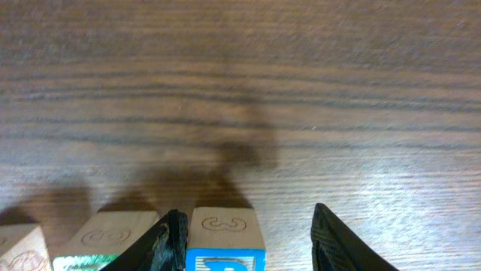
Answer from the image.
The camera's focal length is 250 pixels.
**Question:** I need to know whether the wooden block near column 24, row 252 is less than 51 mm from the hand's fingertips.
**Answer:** No.

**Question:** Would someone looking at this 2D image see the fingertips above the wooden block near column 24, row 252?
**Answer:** Yes.

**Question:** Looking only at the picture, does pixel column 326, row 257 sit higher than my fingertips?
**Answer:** No.

